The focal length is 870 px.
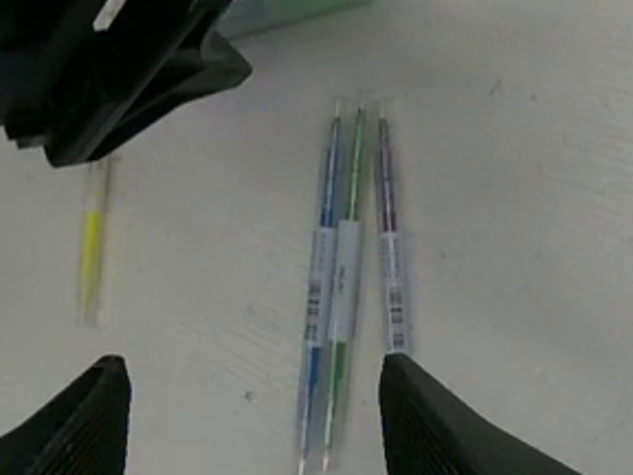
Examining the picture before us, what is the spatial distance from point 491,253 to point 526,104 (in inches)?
2.27

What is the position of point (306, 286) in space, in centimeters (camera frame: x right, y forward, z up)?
(-0.4, 35.8, -2.0)

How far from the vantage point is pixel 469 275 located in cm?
33.5

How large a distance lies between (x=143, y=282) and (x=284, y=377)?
7.8cm

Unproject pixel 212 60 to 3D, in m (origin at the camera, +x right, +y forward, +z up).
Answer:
(-0.035, 0.284, 0.058)

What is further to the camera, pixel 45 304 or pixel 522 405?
pixel 45 304

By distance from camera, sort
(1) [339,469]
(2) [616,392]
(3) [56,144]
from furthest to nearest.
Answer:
(1) [339,469]
(2) [616,392]
(3) [56,144]

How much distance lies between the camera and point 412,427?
4.55 inches

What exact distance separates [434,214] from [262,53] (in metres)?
0.101

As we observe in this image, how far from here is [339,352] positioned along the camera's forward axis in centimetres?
34.9

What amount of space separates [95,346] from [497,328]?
18.1 cm

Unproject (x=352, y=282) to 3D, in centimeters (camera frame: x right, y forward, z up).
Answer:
(1.4, 34.7, -1.8)

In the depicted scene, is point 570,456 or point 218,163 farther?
point 218,163

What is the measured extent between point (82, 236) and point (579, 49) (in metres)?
0.228

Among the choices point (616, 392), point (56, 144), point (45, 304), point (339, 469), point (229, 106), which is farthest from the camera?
point (45, 304)

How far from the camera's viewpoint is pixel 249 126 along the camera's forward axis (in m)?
0.369

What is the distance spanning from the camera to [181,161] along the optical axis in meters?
0.380

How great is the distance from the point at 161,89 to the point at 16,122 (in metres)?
0.049

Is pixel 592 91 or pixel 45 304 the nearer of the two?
pixel 592 91

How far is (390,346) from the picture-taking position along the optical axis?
33.9 centimetres

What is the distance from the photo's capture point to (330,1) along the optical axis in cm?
34.8

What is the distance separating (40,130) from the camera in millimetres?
262

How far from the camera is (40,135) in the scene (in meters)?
0.263
